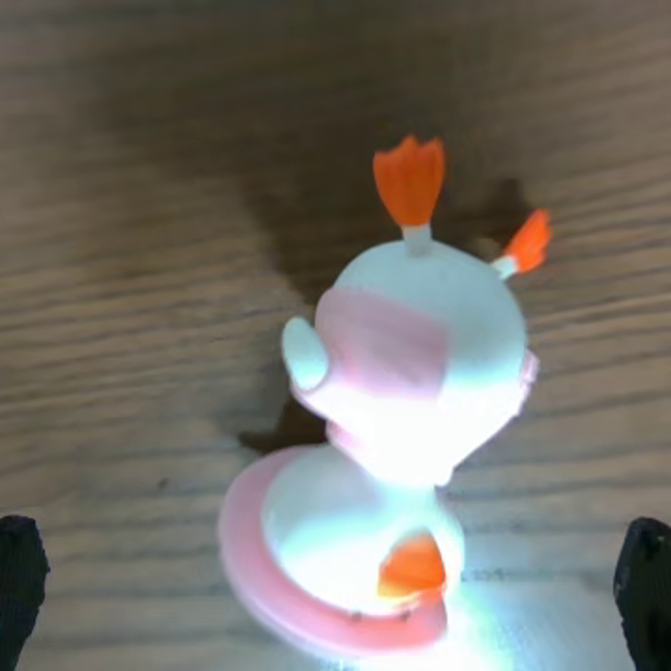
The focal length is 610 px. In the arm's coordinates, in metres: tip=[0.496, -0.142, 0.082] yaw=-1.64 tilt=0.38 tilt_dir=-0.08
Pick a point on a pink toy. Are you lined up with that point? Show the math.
Pink toy: pixel (412, 366)
Where the gripper would land: (314, 458)
Gap right in the picture: about 0.021 m
Gap up in the picture: about 0.025 m
Picture right, in the arm's axes = (cos(yaw), sin(yaw)) = (cos(-1.64), sin(-1.64)) = (-0.069, -0.998)
Picture up, in the arm's axes = (-sin(yaw), cos(yaw)) = (0.998, -0.069)
Move = gap right * picture right + gap up * picture up = 0.021 * (-0.069, -0.998) + 0.025 * (0.998, -0.069) = (0.024, -0.023) m
Target = tip + move = (0.496, -0.142) + (0.024, -0.023) = (0.520, -0.165) m
Distance to move = sqrt(0.024^2 + (-0.023)^2) = 0.033 m
Lined up (within 0.02 m)? 0.033 >= 0.02, so no
